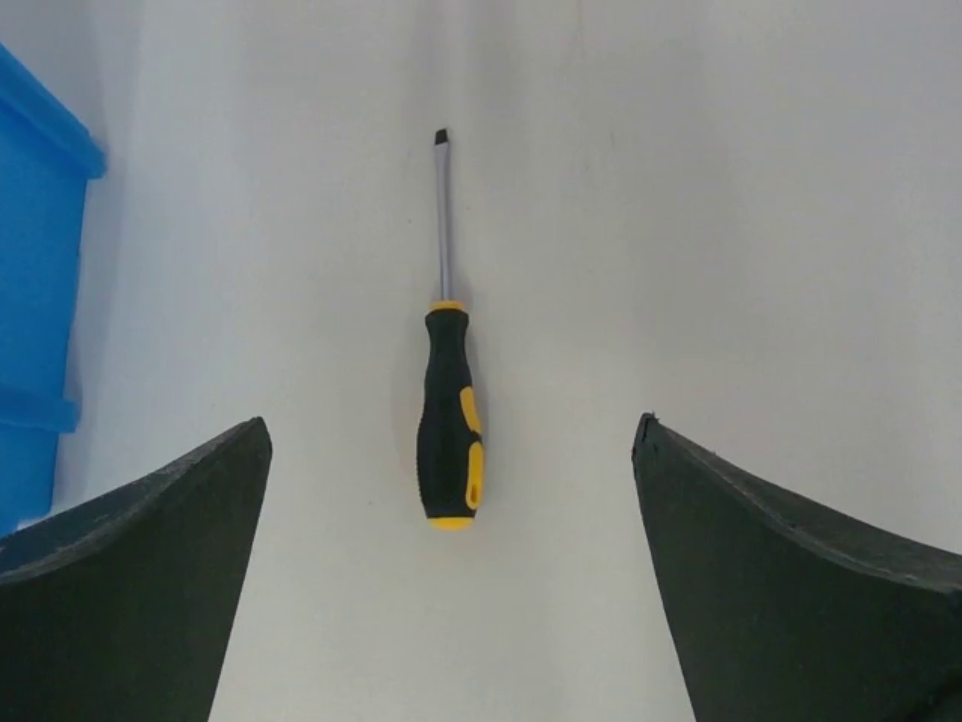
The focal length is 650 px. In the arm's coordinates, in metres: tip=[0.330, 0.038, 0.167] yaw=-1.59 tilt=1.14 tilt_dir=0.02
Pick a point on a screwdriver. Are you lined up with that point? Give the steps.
Screwdriver: pixel (448, 439)
Where the gripper would land if lowered straight down: (474, 474)
Gap right in the image ≈ -0.011 m
Gap up in the image ≈ 0.015 m
Image right, in the arm's axes = (cos(yaw), sin(yaw)) = (cos(-1.59), sin(-1.59)) = (-0.019, -1.000)
Image up, in the arm's axes = (-sin(yaw), cos(yaw)) = (1.000, -0.019)
Move = gap right * image right + gap up * image up = -0.011 * (-0.019, -1.000) + 0.015 * (1.000, -0.019) = (0.015, 0.011) m
Target = tip + move = (0.330, 0.038) + (0.015, 0.011) = (0.345, 0.049) m
Length of the move = sqrt(0.015^2 + 0.011^2) = 0.019 m
Lined up (within 0.02 m)? 0.019 < 0.02, so yes
